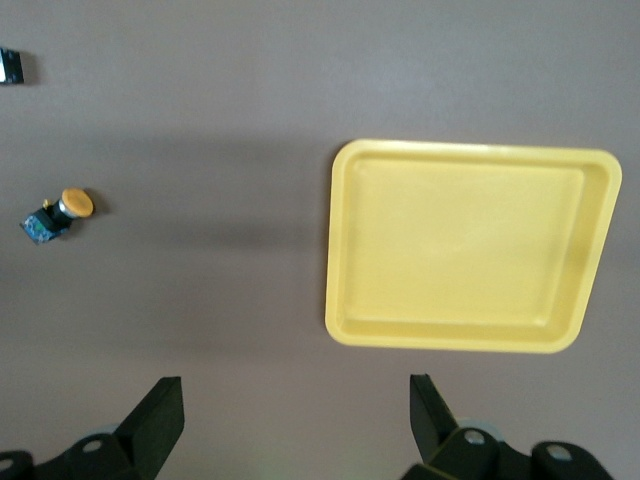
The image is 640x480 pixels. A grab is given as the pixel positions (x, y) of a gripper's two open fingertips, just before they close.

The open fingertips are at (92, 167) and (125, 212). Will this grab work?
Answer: No

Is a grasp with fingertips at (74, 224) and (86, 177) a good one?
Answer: No

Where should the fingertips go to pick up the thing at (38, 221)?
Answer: [[44, 192], [78, 233]]

